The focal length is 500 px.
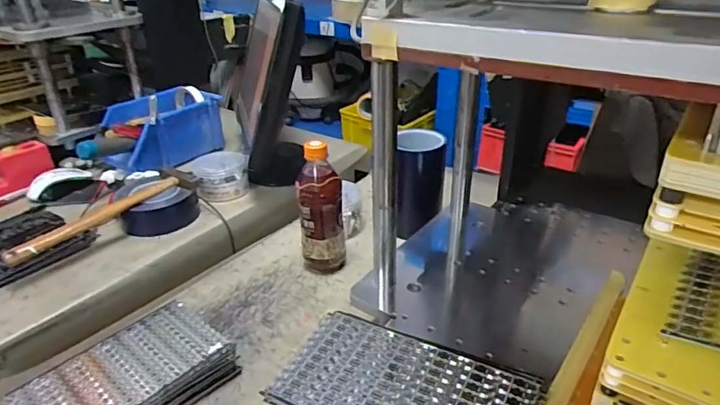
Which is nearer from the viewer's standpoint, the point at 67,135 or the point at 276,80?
the point at 276,80

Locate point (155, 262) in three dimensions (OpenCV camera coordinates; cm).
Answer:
(-32.2, 9.5, 77.7)

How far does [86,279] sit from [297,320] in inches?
13.09

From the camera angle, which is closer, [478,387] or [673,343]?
[673,343]

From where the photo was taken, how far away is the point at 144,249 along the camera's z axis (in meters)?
0.802

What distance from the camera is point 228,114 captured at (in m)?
1.204

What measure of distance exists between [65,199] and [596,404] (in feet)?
3.220

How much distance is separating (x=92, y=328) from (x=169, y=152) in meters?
0.473

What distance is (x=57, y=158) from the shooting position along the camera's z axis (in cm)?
111.2

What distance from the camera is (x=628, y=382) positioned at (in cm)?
35.4

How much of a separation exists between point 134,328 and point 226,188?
1.300 ft

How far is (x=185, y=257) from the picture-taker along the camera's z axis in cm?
81.3

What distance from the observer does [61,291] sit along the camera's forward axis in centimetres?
69.5

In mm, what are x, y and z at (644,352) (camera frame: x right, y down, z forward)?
(199, 105, 358)

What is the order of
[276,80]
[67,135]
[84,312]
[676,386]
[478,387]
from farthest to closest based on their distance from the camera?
[67,135] > [276,80] > [84,312] > [478,387] > [676,386]

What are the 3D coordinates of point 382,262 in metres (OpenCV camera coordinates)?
(0.024, 0.065, 0.545)

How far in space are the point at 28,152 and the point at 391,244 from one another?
0.906m

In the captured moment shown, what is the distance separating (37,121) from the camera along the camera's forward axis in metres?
1.135

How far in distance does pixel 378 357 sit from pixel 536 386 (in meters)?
0.132

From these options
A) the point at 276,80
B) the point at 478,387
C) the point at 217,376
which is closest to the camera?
the point at 478,387

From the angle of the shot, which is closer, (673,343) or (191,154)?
(673,343)

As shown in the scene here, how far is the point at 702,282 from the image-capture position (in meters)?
0.394

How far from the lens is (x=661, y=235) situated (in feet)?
0.974
